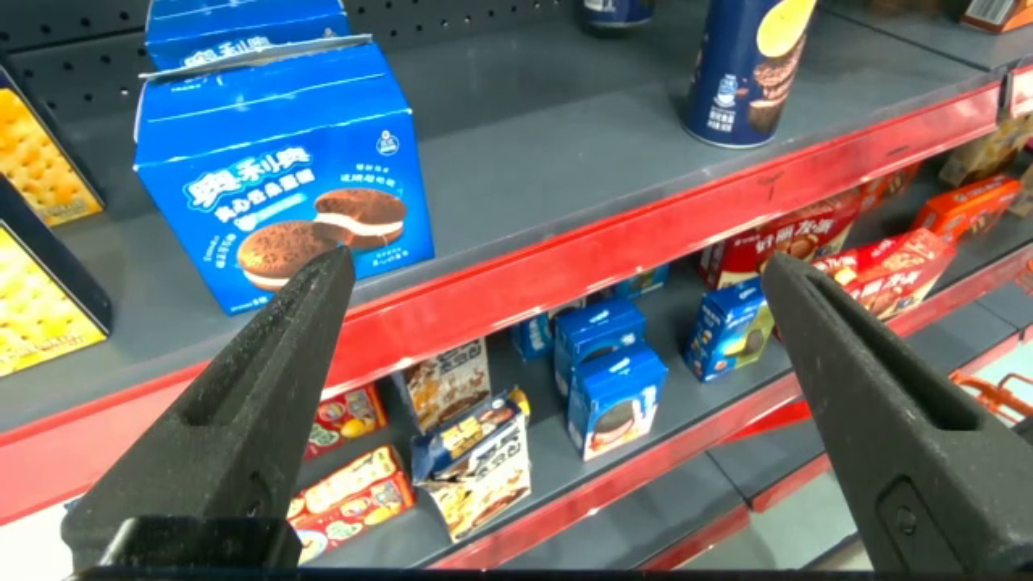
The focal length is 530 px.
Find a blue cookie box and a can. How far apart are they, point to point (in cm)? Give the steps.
Blue cookie box: pixel (604, 325), depth ≈ 61.6 cm
Can: pixel (754, 37), depth ≈ 30.9 cm
Difference in the image plane ≈ 19.0 cm
Depth difference = 61.6 − 30.9 = 30.7 cm
Distance = √(difference in the image plane² + depth difference²) = √(19.0² + 30.7²) = 36.1 cm
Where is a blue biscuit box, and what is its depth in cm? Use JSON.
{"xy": [733, 320], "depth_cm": 63.6}
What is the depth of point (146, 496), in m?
0.066
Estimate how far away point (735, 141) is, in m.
0.355
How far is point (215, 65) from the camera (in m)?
0.247
